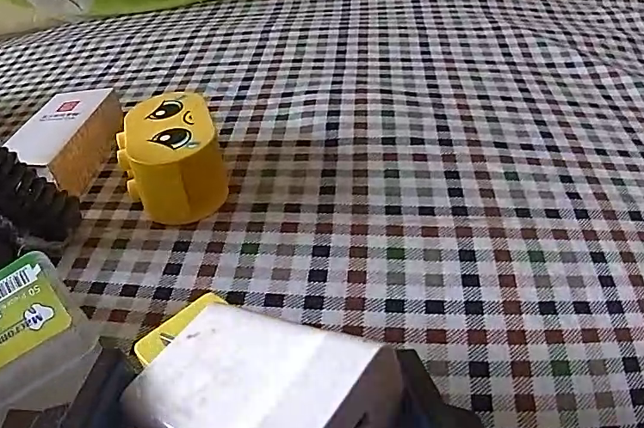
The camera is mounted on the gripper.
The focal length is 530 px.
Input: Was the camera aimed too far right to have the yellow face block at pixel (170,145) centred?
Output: Yes.
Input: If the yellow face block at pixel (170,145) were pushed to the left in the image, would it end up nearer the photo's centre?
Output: No.
